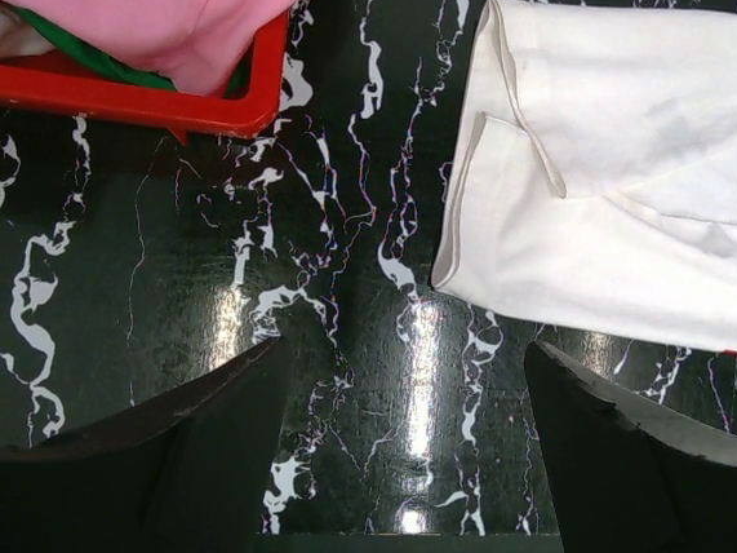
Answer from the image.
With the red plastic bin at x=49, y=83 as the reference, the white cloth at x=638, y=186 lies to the right in the picture.
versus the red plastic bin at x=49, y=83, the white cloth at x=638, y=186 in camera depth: farther
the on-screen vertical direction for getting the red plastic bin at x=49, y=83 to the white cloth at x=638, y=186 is down
